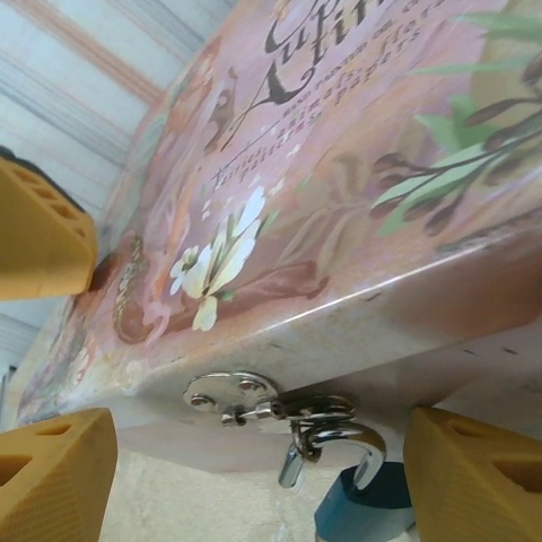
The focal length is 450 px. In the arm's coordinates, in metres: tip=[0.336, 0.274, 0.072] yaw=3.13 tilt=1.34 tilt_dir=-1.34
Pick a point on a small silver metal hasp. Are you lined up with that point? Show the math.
Small silver metal hasp: pixel (265, 405)
Spot straight below the gripper: (260, 428)
Offset right in the picture ~ 0.006 m
Offset up in the picture ~ 0.001 m
Picture right, in the arm's axes = (cos(yaw), sin(yaw)) = (cos(3.13), sin(3.13)) = (-1.000, 0.012)
Picture up, in the arm's axes = (-sin(yaw), cos(yaw)) = (-0.012, -1.000)
Move = offset right * picture right + offset up * picture up = 0.006 * (-1.000, 0.012) + 0.001 * (-0.012, -1.000) = (-0.006, -0.001) m
New position = tip + move = (0.336, 0.274) + (-0.006, -0.001) = (0.330, 0.273) m
Distance to move = sqrt((-0.006)**2 + (-0.001)**2) = 0.006 m
Lined up (within 0.02 m)? 0.006 < 0.02, so yes
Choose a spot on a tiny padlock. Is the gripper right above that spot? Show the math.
Tiny padlock: pixel (366, 508)
Spot straight below the gripper: (260, 428)
Offset right in the picture ~ 0.000 m
Offset up in the picture ~ -0.009 m
Picture right, in the arm's axes = (cos(yaw), sin(yaw)) = (cos(3.13), sin(3.13)) = (-1.000, 0.012)
Picture up, in the arm's axes = (-sin(yaw), cos(yaw)) = (-0.012, -1.000)
Move = offset right * picture right + offset up * picture up = 0.000 * (-1.000, 0.012) + (-0.009) * (-0.012, -1.000) = (0.000, 0.009) m
New position = tip + move = (0.336, 0.274) + (0.000, 0.009) = (0.336, 0.283) m
Distance to move = sqrt(0.000**2 + 0.009**2) = 0.009 m
Lined up (within 0.02 m)? 0.009 < 0.02, so yes
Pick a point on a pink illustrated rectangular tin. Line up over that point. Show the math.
Pink illustrated rectangular tin: pixel (350, 203)
Spot straight below the gripper: (260, 428)
Offset right in the picture ~ 0.044 m
Offset up in the picture ~ 0.014 m
Picture right, in the arm's axes = (cos(yaw), sin(yaw)) = (cos(3.13), sin(3.13)) = (-1.000, 0.012)
Picture up, in the arm's axes = (-sin(yaw), cos(yaw)) = (-0.012, -1.000)
Move = offset right * picture right + offset up * picture up = 0.044 * (-1.000, 0.012) + 0.014 * (-0.012, -1.000) = (-0.044, -0.013) m
New position = tip + move = (0.336, 0.274) + (-0.044, -0.013) = (0.292, 0.261) m
Distance to move = sqrt((-0.044)**2 + (-0.013)**2) = 0.046 m
Lined up to begin with (within 0.02 m)? 0.046 >= 0.02, so no
